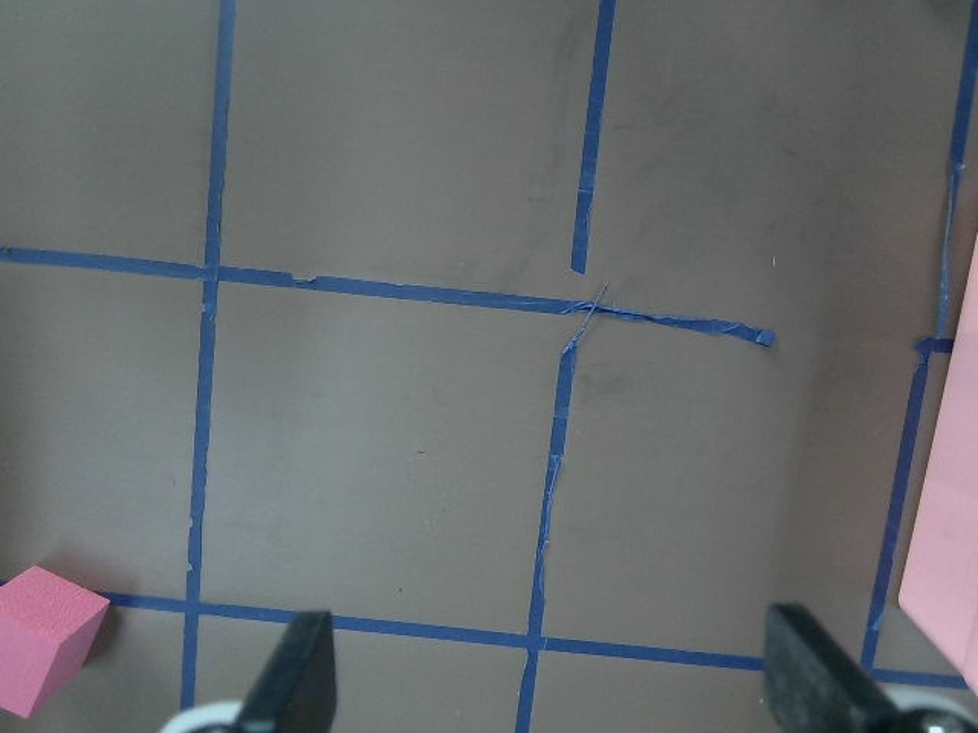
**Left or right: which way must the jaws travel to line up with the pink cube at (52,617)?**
left

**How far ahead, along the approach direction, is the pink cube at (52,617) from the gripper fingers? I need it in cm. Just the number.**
28

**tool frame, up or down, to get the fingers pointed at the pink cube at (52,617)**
down

